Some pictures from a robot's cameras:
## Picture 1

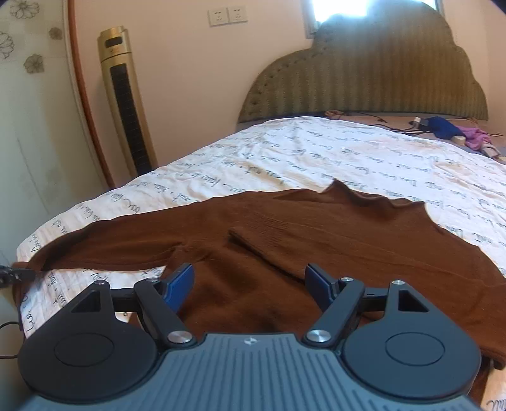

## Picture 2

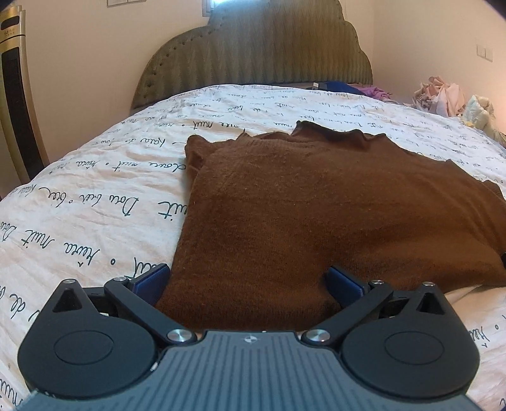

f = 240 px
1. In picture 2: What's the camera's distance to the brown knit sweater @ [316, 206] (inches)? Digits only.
6.9
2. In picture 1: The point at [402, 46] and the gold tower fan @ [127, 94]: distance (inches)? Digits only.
54.6
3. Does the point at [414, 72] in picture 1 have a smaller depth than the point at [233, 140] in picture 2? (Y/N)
N
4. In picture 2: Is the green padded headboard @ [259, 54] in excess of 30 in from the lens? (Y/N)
Y
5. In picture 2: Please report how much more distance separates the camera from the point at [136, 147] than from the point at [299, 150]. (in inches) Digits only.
1.8
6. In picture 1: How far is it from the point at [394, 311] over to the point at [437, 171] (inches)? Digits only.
20.1
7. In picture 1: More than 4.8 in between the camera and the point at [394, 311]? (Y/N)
N
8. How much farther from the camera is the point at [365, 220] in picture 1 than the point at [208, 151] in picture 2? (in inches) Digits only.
3.2
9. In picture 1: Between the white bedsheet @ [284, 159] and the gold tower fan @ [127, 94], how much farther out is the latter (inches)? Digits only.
9.3
